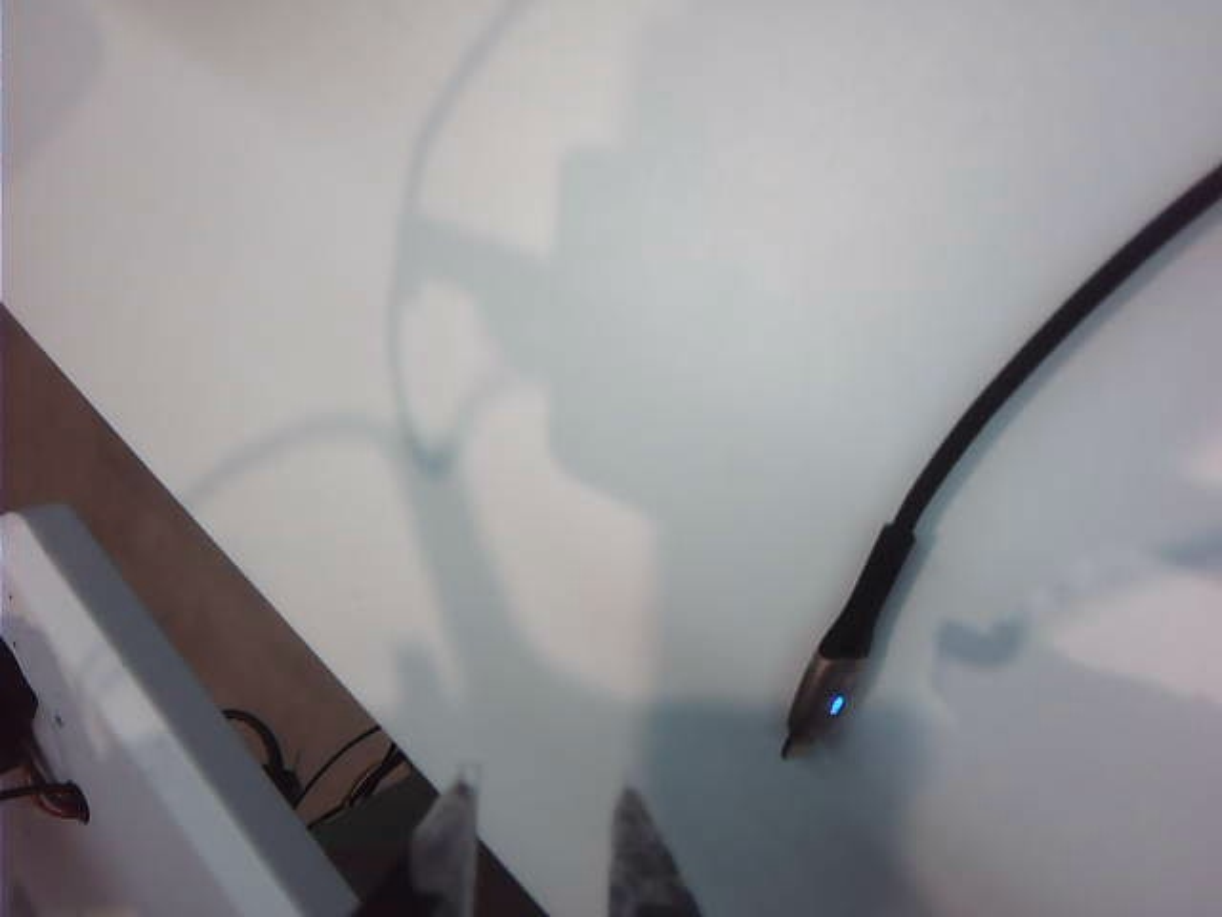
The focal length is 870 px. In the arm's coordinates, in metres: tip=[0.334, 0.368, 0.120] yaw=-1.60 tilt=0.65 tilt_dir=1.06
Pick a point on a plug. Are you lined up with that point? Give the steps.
Plug: at (841, 669)
Going straight down, the gripper lands at: (823, 565)
Offset right in the image: about 0.007 m
Offset up in the image: about -0.016 m
Image right, in the arm's axes = (cos(yaw), sin(yaw)) = (cos(-1.60), sin(-1.60)) = (-0.029, -1.000)
Image up, in the arm's axes = (-sin(yaw), cos(yaw)) = (1.000, -0.029)
Move = offset right * image right + offset up * image up = 0.007 * (-0.029, -1.000) + (-0.016) * (1.000, -0.029) = (-0.016, -0.007) m
Target = tip + move = (0.334, 0.368) + (-0.016, -0.007) = (0.318, 0.361) m
Distance to move = sqrt((-0.016)^2 + (-0.007)^2) = 0.017 m
Lined up (within 0.02 m)? 0.017 < 0.02, so yes
